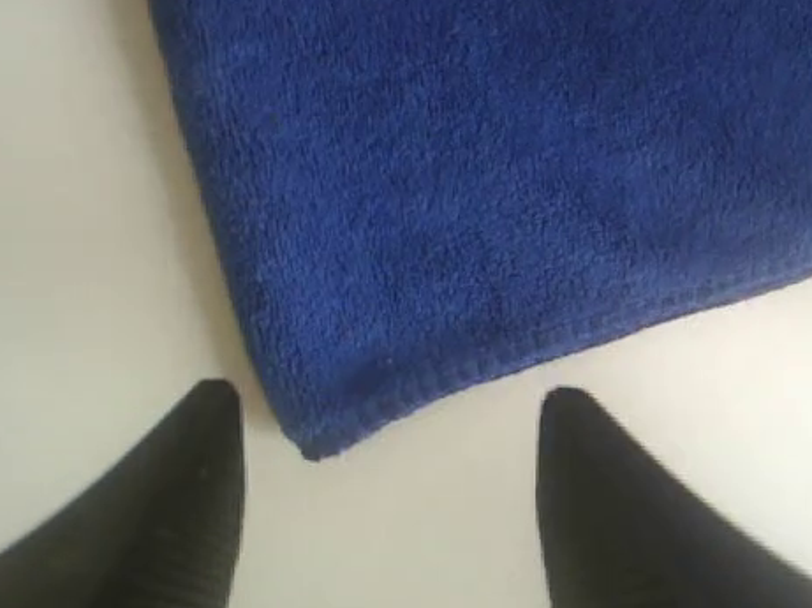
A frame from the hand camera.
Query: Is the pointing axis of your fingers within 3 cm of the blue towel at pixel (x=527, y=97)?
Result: no
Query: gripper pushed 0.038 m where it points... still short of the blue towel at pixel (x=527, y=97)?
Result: yes
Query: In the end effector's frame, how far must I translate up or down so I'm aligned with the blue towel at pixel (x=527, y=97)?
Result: up: 3.4 cm
